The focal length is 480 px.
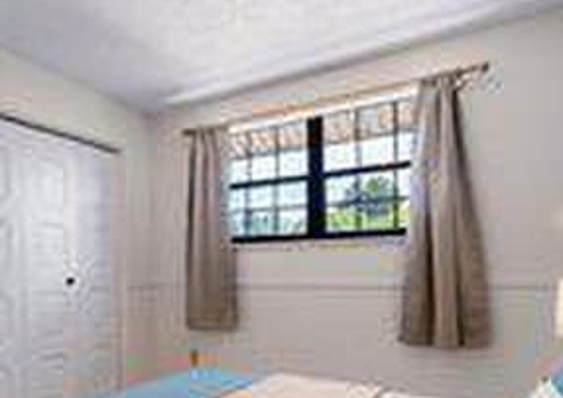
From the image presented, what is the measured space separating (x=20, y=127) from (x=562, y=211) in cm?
335

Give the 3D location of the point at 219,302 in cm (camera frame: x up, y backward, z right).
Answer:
(-83, -367, -51)

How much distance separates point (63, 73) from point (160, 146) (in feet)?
3.54

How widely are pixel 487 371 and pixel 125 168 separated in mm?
3016

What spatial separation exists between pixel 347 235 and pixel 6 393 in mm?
2577

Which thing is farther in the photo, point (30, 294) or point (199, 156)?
point (199, 156)

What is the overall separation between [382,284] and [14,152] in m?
2.63

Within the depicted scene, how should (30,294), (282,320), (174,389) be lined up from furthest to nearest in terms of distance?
1. (282,320)
2. (30,294)
3. (174,389)

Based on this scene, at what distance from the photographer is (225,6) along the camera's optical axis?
273cm

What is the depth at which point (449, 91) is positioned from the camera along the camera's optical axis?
10.8 ft

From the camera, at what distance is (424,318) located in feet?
10.1

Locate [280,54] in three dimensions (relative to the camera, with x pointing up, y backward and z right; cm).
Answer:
(91, -338, -6)

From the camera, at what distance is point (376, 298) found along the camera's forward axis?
10.9ft

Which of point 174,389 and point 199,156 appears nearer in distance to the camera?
point 174,389

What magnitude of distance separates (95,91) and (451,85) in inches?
98.6

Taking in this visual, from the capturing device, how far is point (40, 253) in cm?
312

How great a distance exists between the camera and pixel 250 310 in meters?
3.67

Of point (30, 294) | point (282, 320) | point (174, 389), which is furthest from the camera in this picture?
point (282, 320)

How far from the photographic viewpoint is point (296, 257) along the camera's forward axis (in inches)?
142

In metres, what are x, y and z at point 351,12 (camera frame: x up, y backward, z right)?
(0.98, -2.95, 0.33)

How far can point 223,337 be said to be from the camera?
372 centimetres

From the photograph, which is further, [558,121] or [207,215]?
[207,215]

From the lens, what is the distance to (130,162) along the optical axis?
404cm
